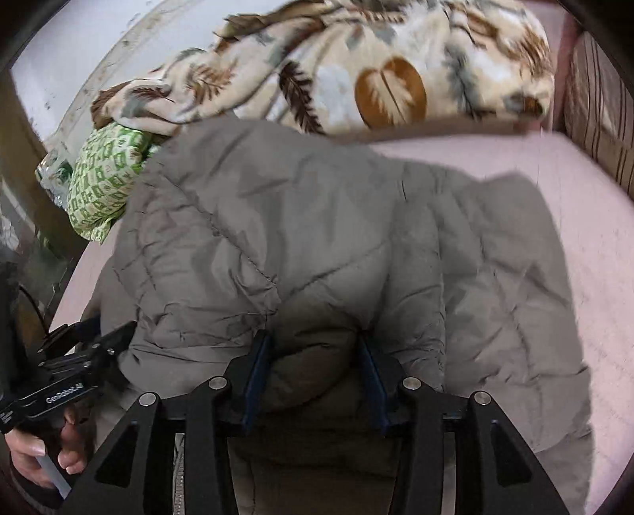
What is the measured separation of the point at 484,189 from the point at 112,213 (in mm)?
762

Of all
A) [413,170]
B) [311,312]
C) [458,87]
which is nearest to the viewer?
[311,312]

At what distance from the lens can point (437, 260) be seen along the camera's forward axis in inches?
4.45

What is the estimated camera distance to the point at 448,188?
0.18 metres

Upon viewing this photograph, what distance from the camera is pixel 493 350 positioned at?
3.35 inches

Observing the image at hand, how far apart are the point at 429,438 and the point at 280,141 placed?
175mm

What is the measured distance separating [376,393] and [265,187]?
0.386 ft

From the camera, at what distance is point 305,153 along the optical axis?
145 millimetres

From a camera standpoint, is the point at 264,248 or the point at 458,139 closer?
the point at 264,248

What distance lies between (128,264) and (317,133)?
334 mm

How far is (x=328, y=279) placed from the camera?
107 mm

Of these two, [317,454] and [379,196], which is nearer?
[317,454]

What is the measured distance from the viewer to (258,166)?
14.2 centimetres

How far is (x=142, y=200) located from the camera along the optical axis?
0.501ft

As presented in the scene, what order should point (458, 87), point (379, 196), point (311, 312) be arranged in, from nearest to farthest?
point (311, 312) < point (379, 196) < point (458, 87)

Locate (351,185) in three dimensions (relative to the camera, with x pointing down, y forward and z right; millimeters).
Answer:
(-40, 129, 19)

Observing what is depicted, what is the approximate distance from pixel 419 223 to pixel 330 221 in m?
0.05

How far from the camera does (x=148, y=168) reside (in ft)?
0.52

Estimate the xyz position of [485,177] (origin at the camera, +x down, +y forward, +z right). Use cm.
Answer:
(-10.0, 23.0, 20.2)

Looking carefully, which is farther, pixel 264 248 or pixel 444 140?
pixel 444 140

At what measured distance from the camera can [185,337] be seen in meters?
0.11

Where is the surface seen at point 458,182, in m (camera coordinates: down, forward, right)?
(-0.067, 0.180, 0.123)

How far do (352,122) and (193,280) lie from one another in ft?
1.10
